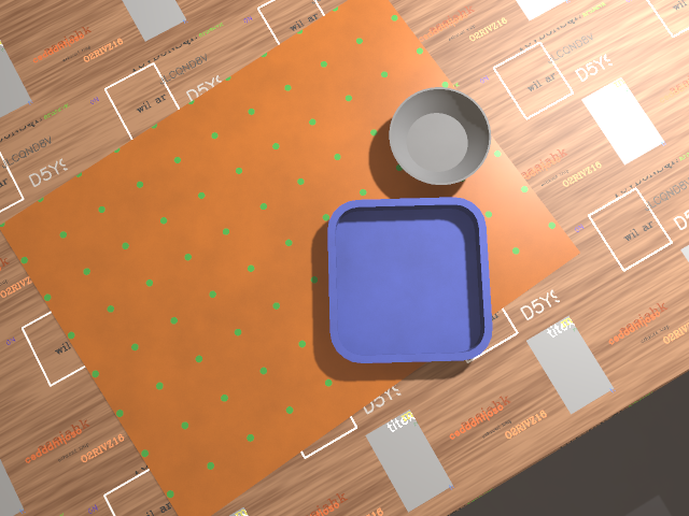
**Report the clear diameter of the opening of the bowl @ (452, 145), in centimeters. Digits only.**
8.5

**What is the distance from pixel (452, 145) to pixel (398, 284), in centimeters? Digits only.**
13.5

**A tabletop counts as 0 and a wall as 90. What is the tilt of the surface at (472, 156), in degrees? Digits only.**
47

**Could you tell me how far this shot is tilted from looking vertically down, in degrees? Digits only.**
8

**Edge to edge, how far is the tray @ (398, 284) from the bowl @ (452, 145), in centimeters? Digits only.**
1.1

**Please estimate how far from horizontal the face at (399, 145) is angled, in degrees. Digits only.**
49

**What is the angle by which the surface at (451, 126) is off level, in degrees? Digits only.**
0

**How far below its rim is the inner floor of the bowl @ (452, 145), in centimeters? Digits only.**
1.8

